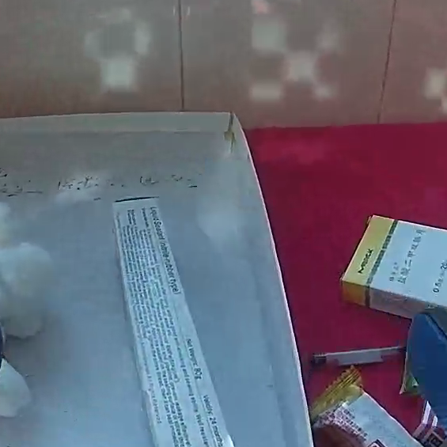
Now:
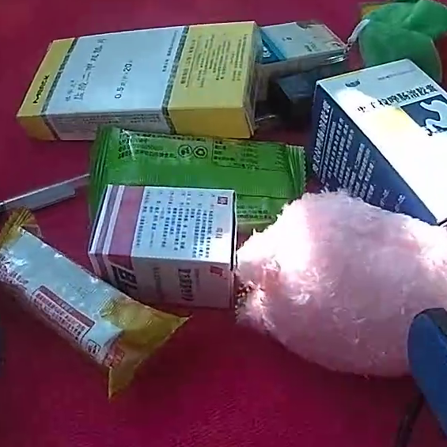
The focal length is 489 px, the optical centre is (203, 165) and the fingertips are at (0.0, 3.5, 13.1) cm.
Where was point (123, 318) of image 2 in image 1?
out of view
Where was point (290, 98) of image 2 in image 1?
out of view
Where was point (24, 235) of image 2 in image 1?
[362, 394]
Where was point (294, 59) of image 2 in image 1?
out of view
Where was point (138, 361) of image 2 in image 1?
out of view
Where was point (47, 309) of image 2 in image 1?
out of view
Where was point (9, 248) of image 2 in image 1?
[349, 403]
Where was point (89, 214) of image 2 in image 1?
[403, 384]
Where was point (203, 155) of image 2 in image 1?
out of view
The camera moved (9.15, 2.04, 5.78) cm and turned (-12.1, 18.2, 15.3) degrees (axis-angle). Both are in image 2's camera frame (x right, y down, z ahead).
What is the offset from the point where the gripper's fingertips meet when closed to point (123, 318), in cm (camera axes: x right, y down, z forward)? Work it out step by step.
Match in image 1: out of view, so can't triangulate
Depth ≈ 15.1 cm
Right of the camera ≈ -2.6 cm
Down from the camera ≈ 4.9 cm
From the fingertips = (right, down, depth) − fingertips = (-2.6, 4.9, 15.1) − (0.0, 3.5, 13.1) = (-2.6, 1.4, 2.0) cm
Between the fingers? no
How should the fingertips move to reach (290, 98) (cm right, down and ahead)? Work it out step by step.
Match in image 1: out of view, so can't triangulate
Depth ≈ 23.2 cm
Right of the camera = (x − centre x) × depth / focal length = (290 − 203) × 23.2 / 489 = 4.1 cm
Down from the camera = (y − centre y) × depth / focal length = (98 − 165) × 23.2 / 489 = -3.2 cm
From the fingertips = (right, down, depth) − fingertips = (4.1, -3.2, 23.2) − (0.0, 3.5, 13.1) = (4.1, -6.7, 10.1) cm
Between the fingers? no
